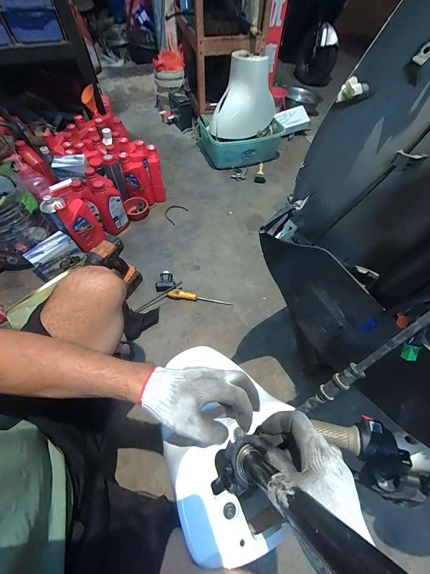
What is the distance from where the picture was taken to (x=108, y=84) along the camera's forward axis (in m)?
1.66

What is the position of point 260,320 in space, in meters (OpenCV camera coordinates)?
(0.171, 0.126, 0.858)

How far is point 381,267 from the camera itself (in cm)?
39.5

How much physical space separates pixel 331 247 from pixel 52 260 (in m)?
0.98

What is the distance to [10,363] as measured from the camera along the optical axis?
28.2 cm

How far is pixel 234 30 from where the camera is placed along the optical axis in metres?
1.21

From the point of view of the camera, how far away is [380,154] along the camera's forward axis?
0.959ft

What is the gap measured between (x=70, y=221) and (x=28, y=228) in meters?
0.18

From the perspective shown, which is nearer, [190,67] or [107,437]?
[107,437]

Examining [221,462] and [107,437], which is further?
[107,437]

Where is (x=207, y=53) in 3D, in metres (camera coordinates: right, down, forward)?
(-0.040, -1.219, 1.183)

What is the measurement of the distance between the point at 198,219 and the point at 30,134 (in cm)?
116.4

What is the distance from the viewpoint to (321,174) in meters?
0.34

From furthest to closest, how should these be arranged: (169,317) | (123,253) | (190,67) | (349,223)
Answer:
(190,67)
(123,253)
(169,317)
(349,223)

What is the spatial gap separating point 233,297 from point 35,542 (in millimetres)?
751

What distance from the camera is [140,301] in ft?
2.88

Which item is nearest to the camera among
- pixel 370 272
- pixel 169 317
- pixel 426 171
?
pixel 426 171

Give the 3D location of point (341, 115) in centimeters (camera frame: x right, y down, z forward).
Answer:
(15.4, -20.8, 27.4)

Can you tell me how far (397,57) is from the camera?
0.781 ft

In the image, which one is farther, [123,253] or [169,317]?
[123,253]

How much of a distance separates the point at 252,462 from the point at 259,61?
1.53 metres

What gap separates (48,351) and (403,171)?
52.3 centimetres

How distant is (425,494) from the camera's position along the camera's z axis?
0.34 m
